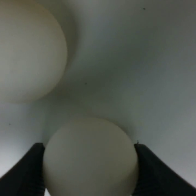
What distance is the surface at (67,155) from the camera at?
=> 9.4 cm
camera to the surface at (75,105) longer than camera to the surface at (28,65)? (yes/no)
=> yes
Is the plain white table tennis ball seen at (89,163) nearer to the point the photo was taken from than the surface at (153,104)? (yes/no)
=> yes
